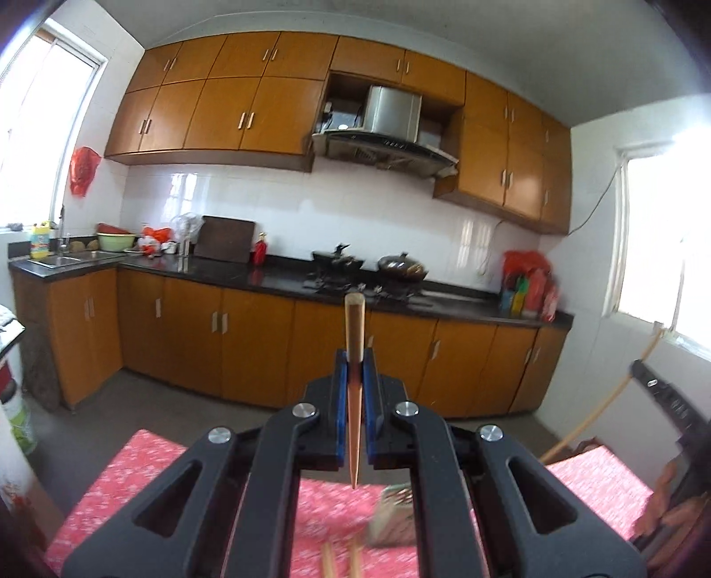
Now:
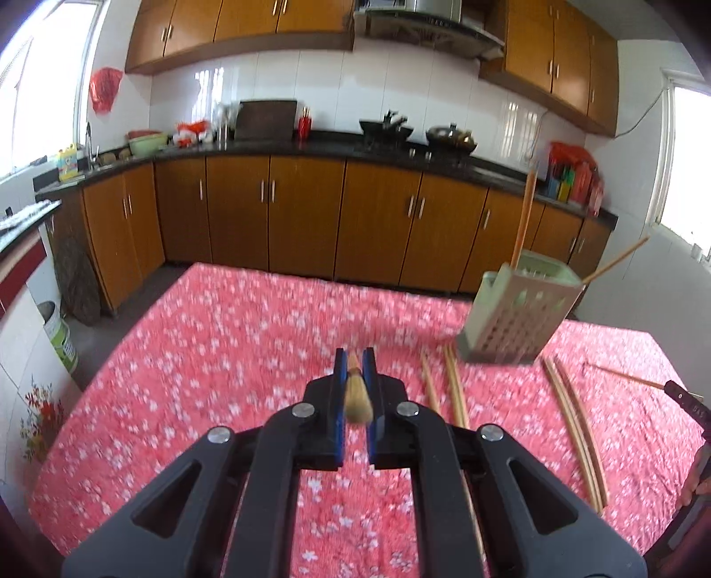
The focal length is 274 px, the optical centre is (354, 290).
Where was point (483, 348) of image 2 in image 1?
[385, 541]
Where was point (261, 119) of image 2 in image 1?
[220, 238]
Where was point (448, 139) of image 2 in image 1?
[397, 270]
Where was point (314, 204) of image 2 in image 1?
[264, 339]
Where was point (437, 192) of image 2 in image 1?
[385, 328]
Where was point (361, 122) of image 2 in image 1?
[313, 254]
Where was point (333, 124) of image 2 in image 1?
[288, 250]
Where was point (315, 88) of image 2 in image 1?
[273, 210]
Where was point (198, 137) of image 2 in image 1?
[161, 246]
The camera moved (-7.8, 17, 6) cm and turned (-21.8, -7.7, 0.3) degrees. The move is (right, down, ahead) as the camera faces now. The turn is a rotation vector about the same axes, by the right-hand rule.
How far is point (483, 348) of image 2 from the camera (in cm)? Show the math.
In image 1: (385, 541)
Lens distortion: too large to triangulate
Estimated depth ≈ 33.0 cm
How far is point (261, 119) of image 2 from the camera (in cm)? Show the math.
In image 1: (220, 238)
Lens distortion: too large to triangulate
Estimated depth ≈ 154.1 cm
